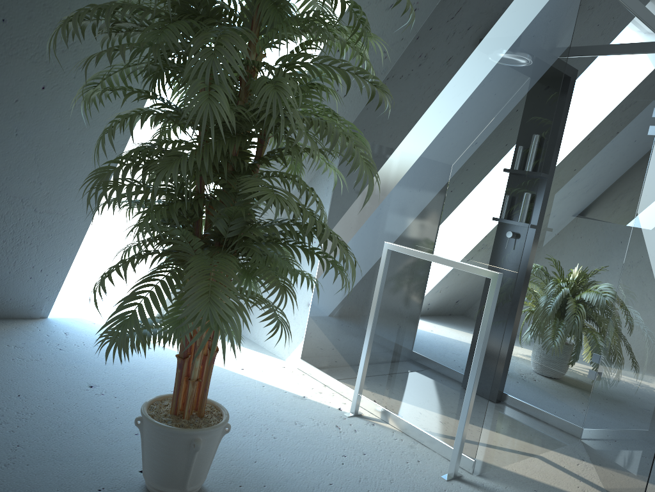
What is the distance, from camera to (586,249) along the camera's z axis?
10.2 feet

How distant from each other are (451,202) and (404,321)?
0.61 meters

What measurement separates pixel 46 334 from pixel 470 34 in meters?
2.64

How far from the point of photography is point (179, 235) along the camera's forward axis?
1.63 m

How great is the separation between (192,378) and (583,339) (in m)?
2.22

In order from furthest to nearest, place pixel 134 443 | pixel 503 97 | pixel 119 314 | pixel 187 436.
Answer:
pixel 503 97, pixel 134 443, pixel 187 436, pixel 119 314

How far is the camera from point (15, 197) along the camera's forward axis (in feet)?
8.51

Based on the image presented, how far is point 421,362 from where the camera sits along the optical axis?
2633 mm

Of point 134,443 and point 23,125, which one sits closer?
point 134,443

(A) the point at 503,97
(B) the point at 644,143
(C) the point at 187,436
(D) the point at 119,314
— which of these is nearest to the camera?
(D) the point at 119,314

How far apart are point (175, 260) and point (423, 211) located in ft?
4.39

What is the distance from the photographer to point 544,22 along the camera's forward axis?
7.54 ft

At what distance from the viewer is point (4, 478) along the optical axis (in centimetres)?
175

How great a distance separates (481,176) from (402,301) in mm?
708

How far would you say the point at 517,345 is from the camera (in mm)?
3365

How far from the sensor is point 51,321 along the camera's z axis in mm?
3286

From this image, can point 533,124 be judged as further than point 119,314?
Yes

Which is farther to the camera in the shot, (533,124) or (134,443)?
(533,124)

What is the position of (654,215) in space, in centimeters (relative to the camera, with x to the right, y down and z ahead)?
(152, -14, 263)

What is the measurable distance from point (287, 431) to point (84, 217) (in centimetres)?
147

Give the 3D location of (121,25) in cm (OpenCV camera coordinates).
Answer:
(-61, -65, 167)

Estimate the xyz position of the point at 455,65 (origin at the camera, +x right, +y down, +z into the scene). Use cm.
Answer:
(59, -83, 261)

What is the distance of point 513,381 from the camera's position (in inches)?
133
